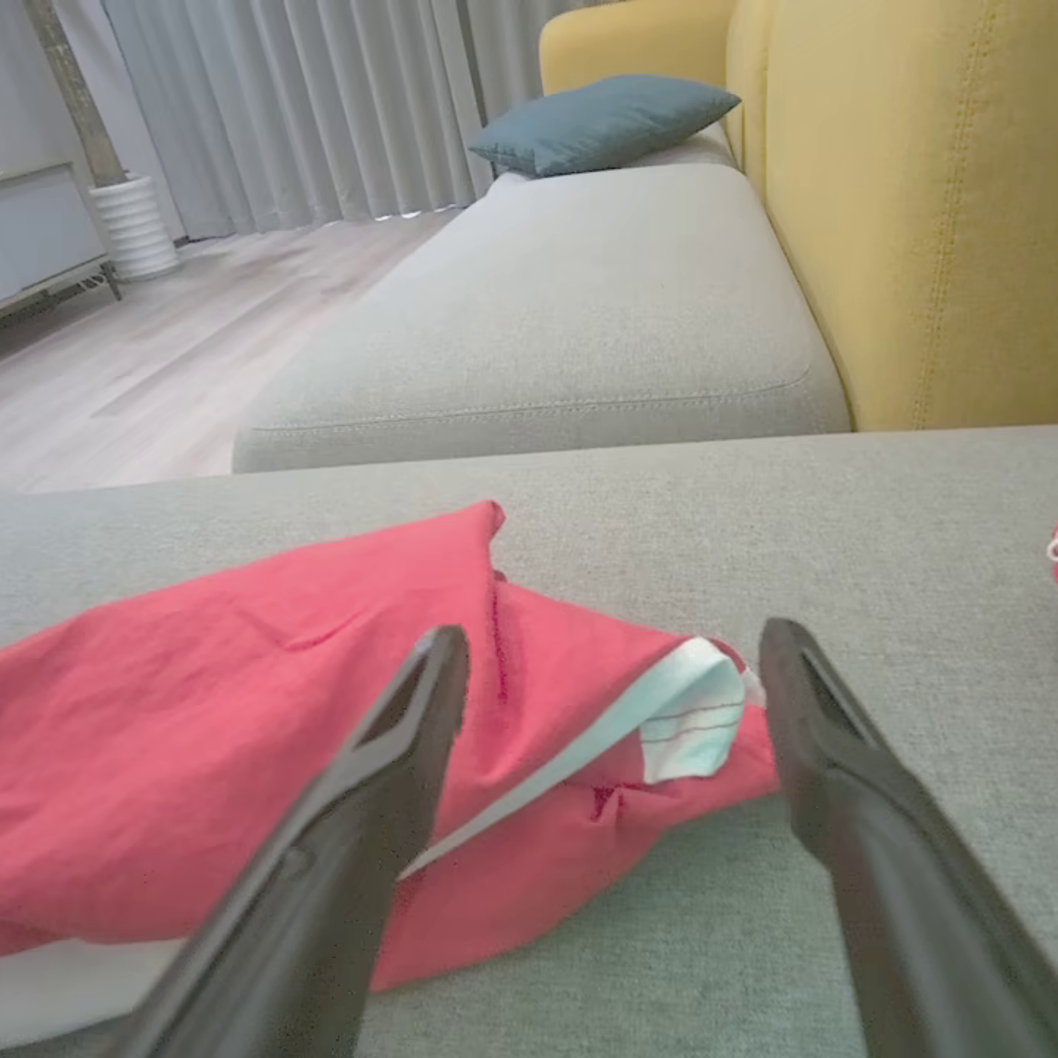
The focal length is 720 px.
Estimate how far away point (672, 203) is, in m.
1.07
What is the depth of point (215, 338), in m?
2.14
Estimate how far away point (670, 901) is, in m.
0.20
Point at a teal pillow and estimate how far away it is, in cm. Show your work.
Position in the image: (592, 127)
Edge pixels: (484, 158), (724, 91)
Apparent size = √((724 − 484)² + (158 − 91)²) = 249 px
Real size ≈ 54.9 cm
Depth = focal length × real size / apparent size = 720 × 54.9 / 249 = 158.7 cm
